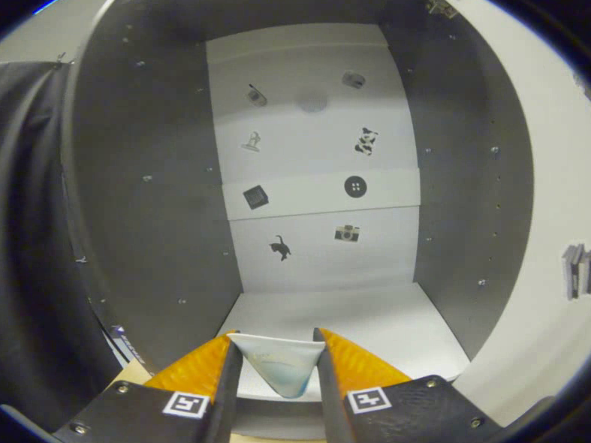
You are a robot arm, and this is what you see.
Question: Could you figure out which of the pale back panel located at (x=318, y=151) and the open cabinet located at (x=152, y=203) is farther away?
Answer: the pale back panel

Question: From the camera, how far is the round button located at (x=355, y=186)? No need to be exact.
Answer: approx. 0.42 metres

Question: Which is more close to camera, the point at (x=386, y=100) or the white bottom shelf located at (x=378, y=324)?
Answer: the white bottom shelf located at (x=378, y=324)

